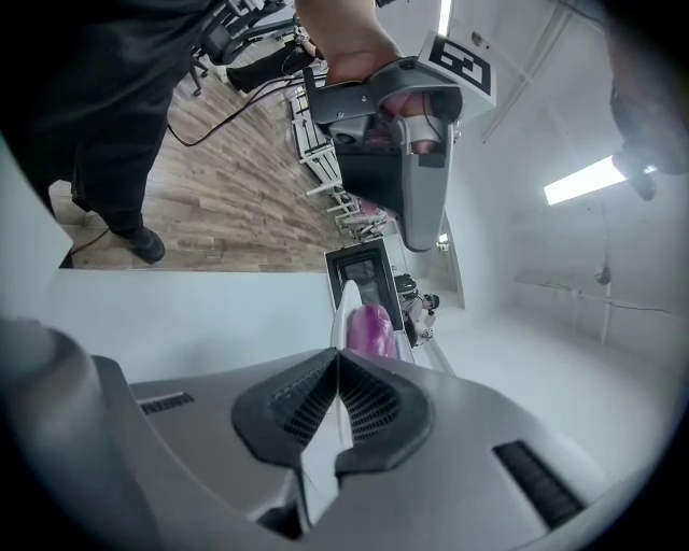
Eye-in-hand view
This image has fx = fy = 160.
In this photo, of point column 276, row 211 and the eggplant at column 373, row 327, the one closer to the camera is the eggplant at column 373, row 327.
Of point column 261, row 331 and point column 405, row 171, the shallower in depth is point column 405, row 171.
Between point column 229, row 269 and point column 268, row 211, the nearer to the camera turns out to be point column 229, row 269.
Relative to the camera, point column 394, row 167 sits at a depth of 12.9 centimetres.
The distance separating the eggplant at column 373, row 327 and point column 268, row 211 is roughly 178.5 centimetres.
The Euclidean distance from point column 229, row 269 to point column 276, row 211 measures 97.6 centimetres.
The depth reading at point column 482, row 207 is 207.3 centimetres.
